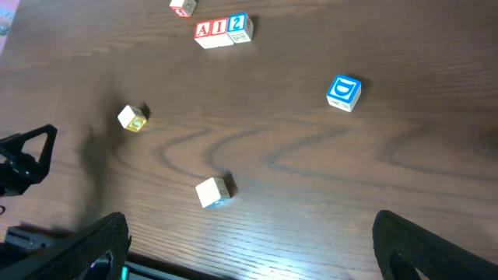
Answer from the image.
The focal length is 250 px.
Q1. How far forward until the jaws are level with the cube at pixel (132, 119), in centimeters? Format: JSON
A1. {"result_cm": 32}

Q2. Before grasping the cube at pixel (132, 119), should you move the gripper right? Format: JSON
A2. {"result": false}

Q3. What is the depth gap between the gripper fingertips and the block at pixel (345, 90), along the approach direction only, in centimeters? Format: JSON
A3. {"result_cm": 21}

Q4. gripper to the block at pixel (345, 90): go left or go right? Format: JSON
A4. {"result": "right"}

